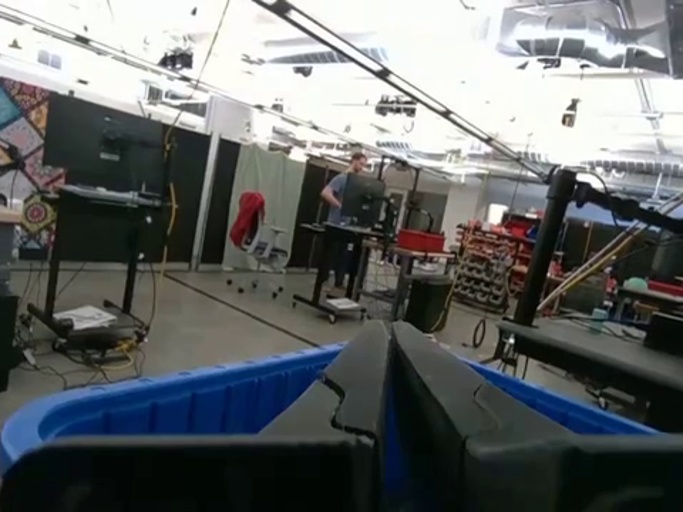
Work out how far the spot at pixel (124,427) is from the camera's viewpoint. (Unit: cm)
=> Depth: 29.5 cm.
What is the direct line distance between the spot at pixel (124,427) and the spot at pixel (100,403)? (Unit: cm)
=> Around 2.3 cm.
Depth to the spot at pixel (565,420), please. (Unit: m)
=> 0.460 m or so.
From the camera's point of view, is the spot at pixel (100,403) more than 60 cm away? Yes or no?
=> no
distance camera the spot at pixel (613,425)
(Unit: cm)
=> Its depth is about 43.8 cm.
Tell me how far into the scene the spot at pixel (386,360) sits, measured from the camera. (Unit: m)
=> The depth is 0.083 m.
